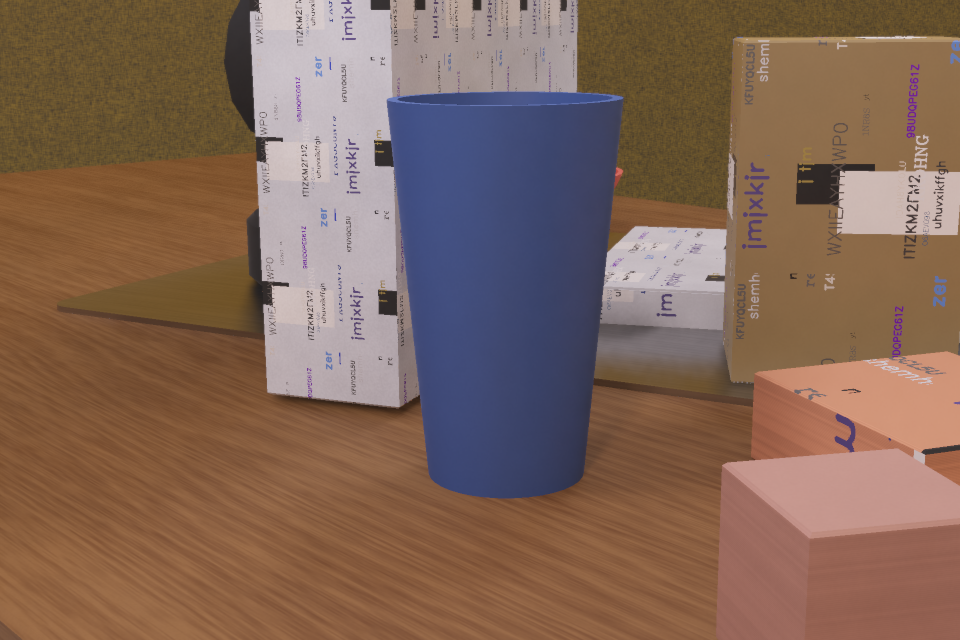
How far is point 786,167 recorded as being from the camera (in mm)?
458

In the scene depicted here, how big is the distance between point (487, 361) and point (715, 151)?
330.3 centimetres

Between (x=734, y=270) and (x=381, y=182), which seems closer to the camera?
(x=381, y=182)

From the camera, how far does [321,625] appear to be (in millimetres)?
296

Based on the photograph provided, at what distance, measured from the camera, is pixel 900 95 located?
0.447 meters

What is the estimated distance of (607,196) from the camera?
1.194ft

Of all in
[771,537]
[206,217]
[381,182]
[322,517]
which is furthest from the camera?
[206,217]

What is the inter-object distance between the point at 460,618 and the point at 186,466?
136 millimetres

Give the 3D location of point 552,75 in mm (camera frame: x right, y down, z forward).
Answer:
(32, -106, 569)

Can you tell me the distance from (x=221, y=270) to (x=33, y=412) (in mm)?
250

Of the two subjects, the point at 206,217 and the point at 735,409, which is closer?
the point at 735,409

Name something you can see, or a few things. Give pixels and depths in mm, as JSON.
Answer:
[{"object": "cup", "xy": [505, 278], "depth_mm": 353}]

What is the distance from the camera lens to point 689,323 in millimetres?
562

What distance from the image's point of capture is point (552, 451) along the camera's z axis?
0.372m

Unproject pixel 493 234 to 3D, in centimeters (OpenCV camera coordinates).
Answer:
(0.4, -2.3, 34.9)

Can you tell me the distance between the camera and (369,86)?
16.84 inches

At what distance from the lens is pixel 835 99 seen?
1.478 feet

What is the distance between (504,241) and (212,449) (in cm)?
13.0
